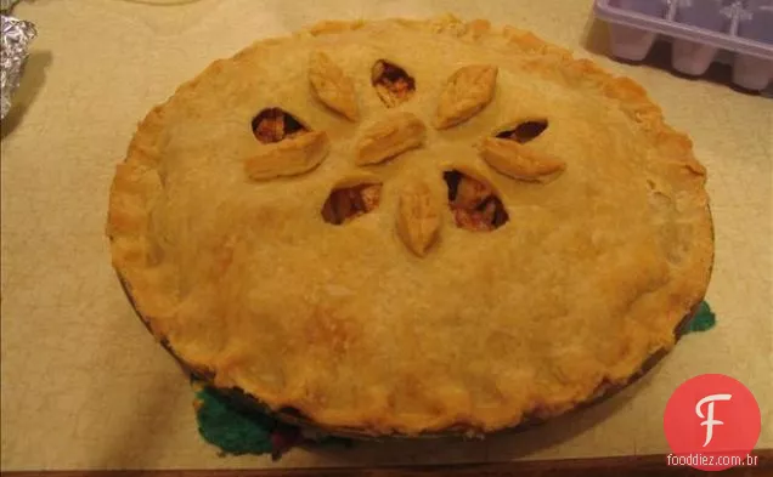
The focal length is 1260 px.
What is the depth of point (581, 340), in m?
0.51
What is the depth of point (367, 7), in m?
0.74
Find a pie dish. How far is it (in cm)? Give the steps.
Pixel: (413, 226)
Edges: (112, 216), (710, 236)
Size in pixels = √((710 - 112)² + (236 - 216)²) = 598 px
Real size ≈ 25.3 cm
Depth = focal length · real size / size in pixels = 1260 · 25.3 / 598 = 53.3 cm
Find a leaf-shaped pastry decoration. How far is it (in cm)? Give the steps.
Pixel: (288, 157)
Edges: (246, 171), (328, 142)
Size in pixels = √((328 - 246)² + (171 - 142)²) = 87 px
Real size ≈ 3.7 cm
Depth = focal length · real size / size in pixels = 1260 · 3.7 / 87 = 53.6 cm
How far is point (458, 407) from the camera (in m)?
0.49
